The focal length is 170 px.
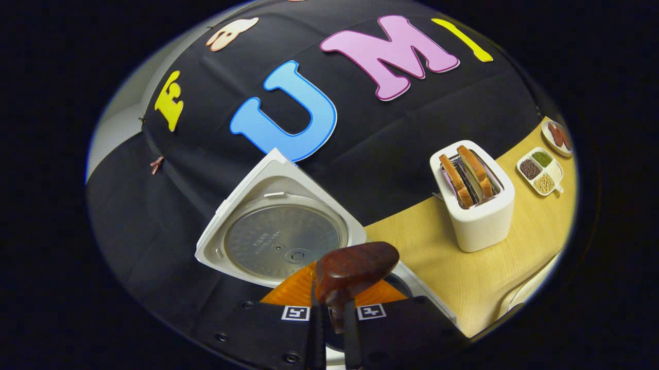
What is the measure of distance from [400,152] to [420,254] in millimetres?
331

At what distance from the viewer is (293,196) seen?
0.698ft

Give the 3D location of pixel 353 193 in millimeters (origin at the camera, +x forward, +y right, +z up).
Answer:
(550, 79, -19)

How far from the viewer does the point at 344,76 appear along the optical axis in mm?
344

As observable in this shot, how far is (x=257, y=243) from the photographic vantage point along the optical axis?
0.23m

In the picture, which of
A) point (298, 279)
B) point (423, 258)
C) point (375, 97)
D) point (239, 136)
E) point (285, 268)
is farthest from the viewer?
point (239, 136)

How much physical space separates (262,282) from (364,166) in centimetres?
44.4

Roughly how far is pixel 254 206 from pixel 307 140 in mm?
319

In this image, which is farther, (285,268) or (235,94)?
(235,94)

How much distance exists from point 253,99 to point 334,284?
539 mm

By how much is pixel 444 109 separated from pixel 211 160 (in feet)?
2.62

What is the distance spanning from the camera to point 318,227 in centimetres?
24.7

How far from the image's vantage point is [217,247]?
0.673 ft

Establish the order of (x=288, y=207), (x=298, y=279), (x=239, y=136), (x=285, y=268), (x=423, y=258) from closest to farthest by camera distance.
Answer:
(x=298, y=279) < (x=288, y=207) < (x=285, y=268) < (x=423, y=258) < (x=239, y=136)

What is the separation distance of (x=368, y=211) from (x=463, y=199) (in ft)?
1.28

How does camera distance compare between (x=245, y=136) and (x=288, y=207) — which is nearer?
(x=288, y=207)

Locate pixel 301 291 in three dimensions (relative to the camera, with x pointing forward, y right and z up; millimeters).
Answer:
(86, -18, -74)

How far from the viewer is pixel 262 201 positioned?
203 mm

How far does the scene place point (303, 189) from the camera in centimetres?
20.8

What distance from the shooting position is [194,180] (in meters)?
0.49

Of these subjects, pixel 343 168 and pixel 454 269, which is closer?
pixel 454 269

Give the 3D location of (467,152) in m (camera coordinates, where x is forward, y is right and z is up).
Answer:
(0.213, 0.246, 0.074)

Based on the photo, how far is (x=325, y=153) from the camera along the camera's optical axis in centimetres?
48.5
